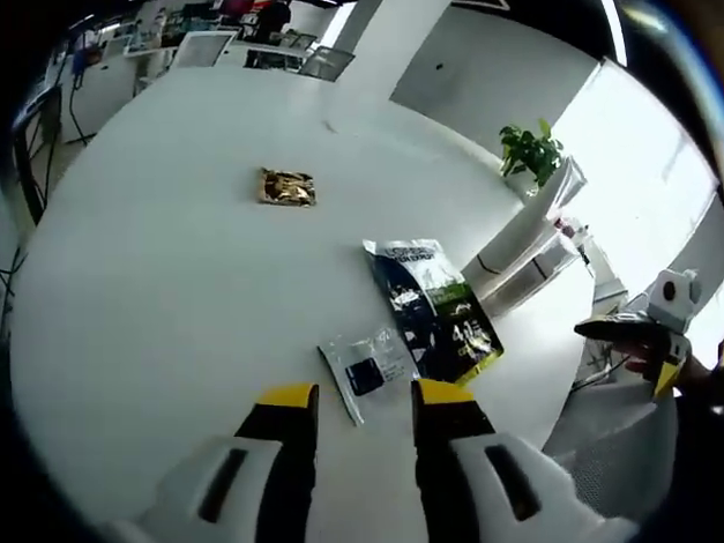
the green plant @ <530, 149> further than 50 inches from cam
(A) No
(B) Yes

A

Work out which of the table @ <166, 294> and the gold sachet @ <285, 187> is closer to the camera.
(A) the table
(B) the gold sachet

A

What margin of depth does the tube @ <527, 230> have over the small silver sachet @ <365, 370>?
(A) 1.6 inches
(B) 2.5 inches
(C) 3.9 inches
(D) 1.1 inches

A

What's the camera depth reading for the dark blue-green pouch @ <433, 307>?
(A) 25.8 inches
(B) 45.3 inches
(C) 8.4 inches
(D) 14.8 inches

C

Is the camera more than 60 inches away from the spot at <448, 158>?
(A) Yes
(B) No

B

